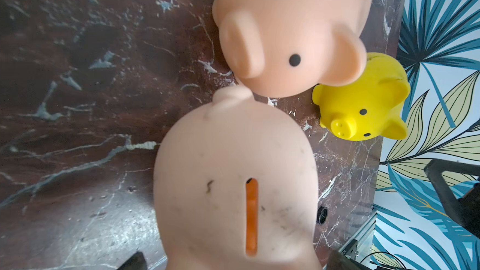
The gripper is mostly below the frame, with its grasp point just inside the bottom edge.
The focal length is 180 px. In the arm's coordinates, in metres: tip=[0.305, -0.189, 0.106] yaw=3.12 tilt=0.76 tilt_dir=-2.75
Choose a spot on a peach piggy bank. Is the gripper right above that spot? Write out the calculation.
Peach piggy bank: pixel (291, 43)
Spot straight below the gripper: (235, 259)
Gap right in the picture ≈ 0.048 m
Gap up in the picture ≈ 0.107 m
Picture right, in the arm's axes = (cos(yaw), sin(yaw)) = (cos(3.12), sin(3.12)) = (-1.000, 0.022)
Picture up, in the arm's axes = (-sin(yaw), cos(yaw)) = (-0.022, -1.000)
Move = gap right × picture right + gap up × picture up = 0.048 × (-1.000, 0.022) + 0.107 × (-0.022, -1.000) = (-0.050, -0.106) m
Target = tip + move = (0.305, -0.189) + (-0.050, -0.106) = (0.255, -0.295) m
Length of the move = √((-0.050)² + (-0.106)²) = 0.117 m
Lined up (within 0.02 m)? 0.117 ≥ 0.02, so no
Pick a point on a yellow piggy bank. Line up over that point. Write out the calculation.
Yellow piggy bank: pixel (360, 108)
Spot straight below the gripper: (235, 259)
Gap right in the picture ≈ 0.213 m
Gap up in the picture ≈ 0.077 m
Picture right, in the arm's axes = (cos(yaw), sin(yaw)) = (cos(3.12), sin(3.12)) = (-1.000, 0.022)
Picture up, in the arm's axes = (-sin(yaw), cos(yaw)) = (-0.022, -1.000)
Move = gap right × picture right + gap up × picture up = 0.213 × (-1.000, 0.022) + 0.077 × (-0.022, -1.000) = (-0.215, -0.072) m
Target = tip + move = (0.305, -0.189) + (-0.215, -0.072) = (0.090, -0.261) m
Length of the move = √((-0.215)² + (-0.072)²) = 0.227 m
Lined up to begin with (within 0.02 m)? 0.227 ≥ 0.02, so no
